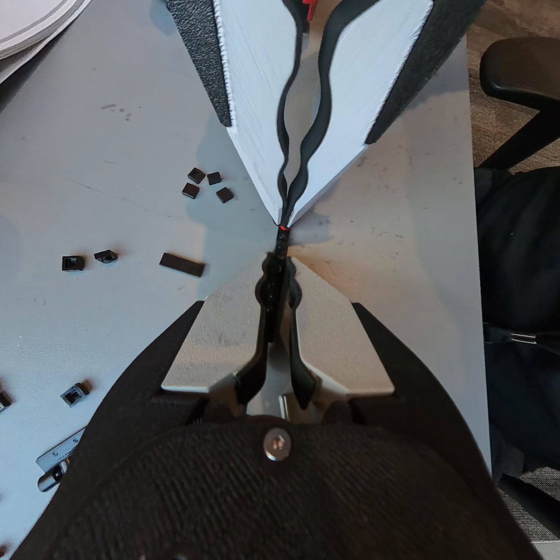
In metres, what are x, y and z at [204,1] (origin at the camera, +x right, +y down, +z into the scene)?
(-0.021, -0.079, 0.067)

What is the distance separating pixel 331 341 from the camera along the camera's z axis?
7.8 cm

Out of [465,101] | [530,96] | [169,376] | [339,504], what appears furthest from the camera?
[530,96]

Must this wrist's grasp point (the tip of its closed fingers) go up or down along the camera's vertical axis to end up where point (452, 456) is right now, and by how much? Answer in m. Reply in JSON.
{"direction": "down", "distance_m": 0.054}

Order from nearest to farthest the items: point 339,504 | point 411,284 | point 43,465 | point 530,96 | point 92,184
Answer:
1. point 339,504
2. point 43,465
3. point 92,184
4. point 411,284
5. point 530,96

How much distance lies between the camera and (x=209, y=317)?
0.088 meters

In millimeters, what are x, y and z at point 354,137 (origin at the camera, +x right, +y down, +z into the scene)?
(30, -58, 96)

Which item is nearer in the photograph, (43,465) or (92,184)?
(43,465)

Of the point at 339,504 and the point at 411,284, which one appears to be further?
the point at 411,284

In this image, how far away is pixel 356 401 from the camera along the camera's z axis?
0.062 metres

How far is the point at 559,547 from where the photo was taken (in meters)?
0.884

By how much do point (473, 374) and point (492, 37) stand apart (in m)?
2.206

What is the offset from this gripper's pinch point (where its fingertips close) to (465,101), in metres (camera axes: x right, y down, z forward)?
(0.173, -0.151, 0.066)

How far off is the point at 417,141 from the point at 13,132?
0.279m

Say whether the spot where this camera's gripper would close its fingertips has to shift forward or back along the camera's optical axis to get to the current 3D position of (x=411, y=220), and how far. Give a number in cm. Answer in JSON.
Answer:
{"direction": "forward", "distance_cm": 2.9}

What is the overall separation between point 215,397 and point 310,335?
35 millimetres

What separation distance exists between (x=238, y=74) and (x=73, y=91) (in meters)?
0.142

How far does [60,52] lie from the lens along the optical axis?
150 millimetres

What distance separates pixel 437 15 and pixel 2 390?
0.225 meters

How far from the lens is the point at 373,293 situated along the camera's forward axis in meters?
0.164

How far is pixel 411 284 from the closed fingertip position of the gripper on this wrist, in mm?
100

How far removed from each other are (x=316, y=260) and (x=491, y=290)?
0.189 m

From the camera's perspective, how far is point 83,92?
14.9 centimetres

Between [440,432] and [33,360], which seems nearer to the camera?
[440,432]

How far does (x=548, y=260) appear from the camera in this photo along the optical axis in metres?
0.195

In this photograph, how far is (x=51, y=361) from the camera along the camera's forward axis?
120 millimetres

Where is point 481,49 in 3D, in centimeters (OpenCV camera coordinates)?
(114.3, -130.7, 133.0)
